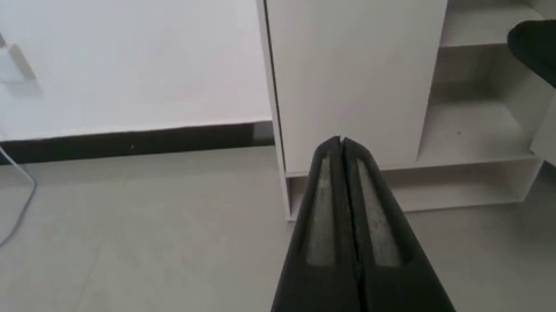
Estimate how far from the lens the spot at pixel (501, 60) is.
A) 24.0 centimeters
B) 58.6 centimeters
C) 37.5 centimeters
B
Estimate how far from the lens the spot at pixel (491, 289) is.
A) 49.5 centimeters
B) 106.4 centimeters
A
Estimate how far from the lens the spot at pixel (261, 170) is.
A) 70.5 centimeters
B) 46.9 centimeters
A
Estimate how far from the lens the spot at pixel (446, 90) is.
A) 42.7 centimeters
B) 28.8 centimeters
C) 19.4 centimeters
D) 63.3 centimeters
D
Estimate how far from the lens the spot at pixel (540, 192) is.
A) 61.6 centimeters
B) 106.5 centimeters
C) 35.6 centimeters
A
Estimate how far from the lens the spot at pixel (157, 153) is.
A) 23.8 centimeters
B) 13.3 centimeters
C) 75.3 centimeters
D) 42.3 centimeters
C
